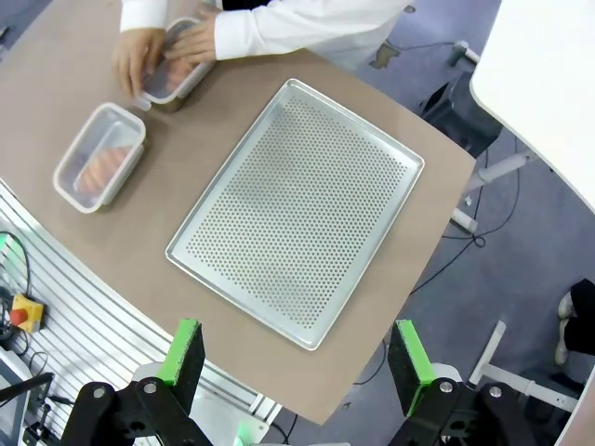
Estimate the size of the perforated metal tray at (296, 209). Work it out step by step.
Physical size ≈ 41.1 cm
Opposite edges: (236, 306), (359, 117)
Size in the image = √((359 − 236)² + (306 − 117)²) = 225 px
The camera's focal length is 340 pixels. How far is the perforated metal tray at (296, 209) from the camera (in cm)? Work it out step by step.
Depth = focal length × physical size ÷ size in the image = 340 × 41.1 ÷ 225 = 62.1 cm
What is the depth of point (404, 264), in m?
0.59
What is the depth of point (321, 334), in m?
0.56
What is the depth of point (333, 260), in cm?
57.8
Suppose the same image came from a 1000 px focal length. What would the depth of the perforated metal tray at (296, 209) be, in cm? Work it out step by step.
Depth = focal length × physical size ÷ size in the image = 1000 × 41.1 ÷ 225 = 182.7 cm
